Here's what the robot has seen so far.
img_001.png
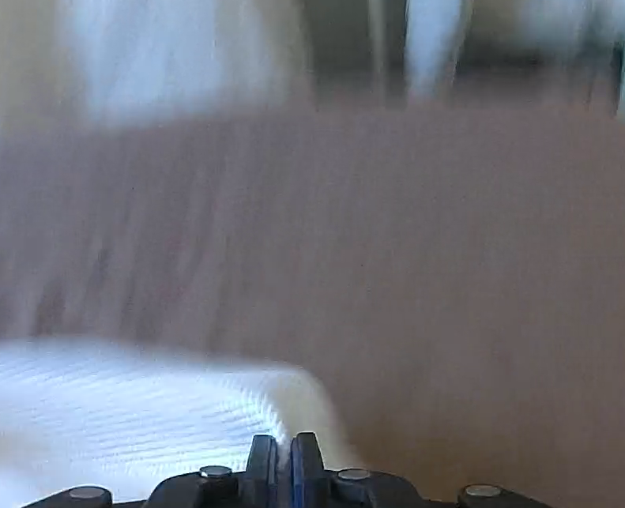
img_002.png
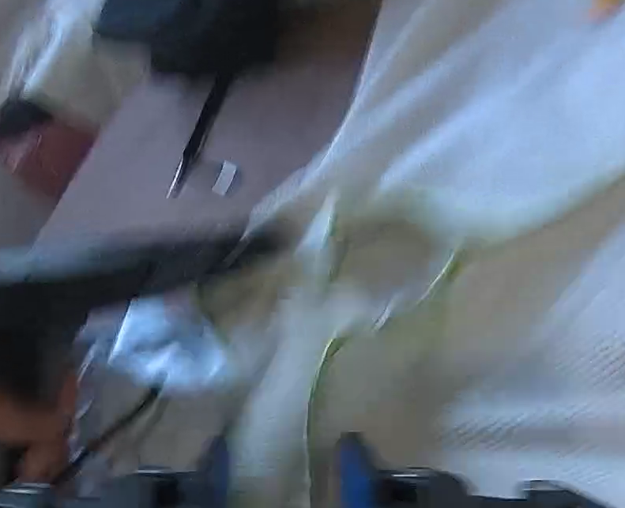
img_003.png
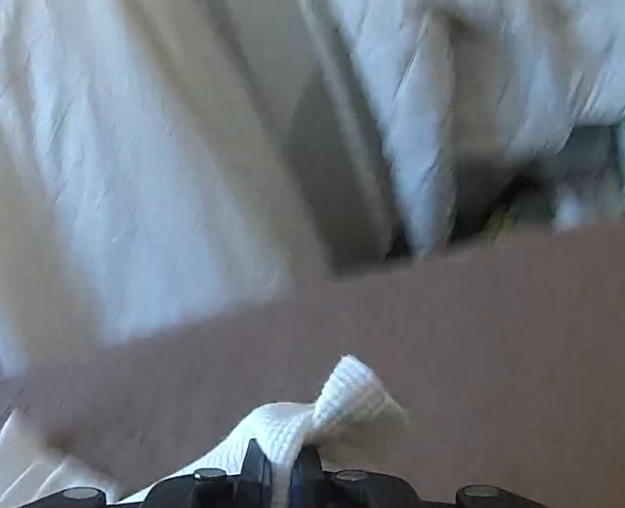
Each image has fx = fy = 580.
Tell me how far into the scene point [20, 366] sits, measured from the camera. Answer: 80.9 centimeters
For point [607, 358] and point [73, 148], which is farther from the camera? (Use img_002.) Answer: point [73, 148]
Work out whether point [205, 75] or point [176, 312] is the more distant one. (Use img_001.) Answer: point [205, 75]
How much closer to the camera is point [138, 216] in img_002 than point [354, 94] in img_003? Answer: 32.6 centimeters
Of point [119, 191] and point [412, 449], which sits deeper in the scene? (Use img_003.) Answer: point [119, 191]
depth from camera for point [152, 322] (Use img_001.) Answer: 29.0 centimeters
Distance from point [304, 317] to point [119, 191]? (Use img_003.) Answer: 39.6 centimeters
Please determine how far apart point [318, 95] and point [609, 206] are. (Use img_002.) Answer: 27.7 centimeters
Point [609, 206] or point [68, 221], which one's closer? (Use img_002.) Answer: point [609, 206]
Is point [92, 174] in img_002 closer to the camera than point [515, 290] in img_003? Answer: no
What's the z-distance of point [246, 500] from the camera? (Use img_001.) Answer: 9.7 centimeters
